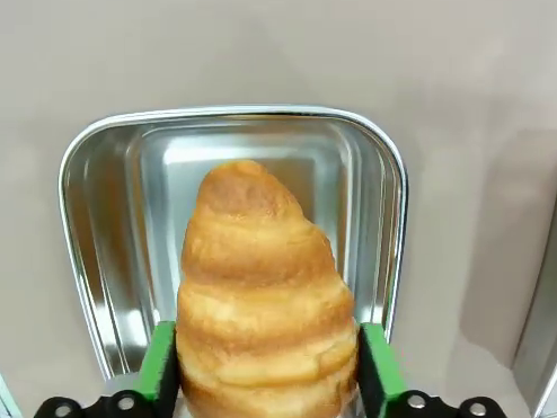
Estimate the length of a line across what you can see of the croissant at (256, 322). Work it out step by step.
Physical size ≈ 5.4 cm
Opposite edges: (176, 322), (354, 322)
Size in pixels = 354 − 176 = 178 px
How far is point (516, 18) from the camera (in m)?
0.16
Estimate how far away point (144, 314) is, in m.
0.22
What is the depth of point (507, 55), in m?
0.17
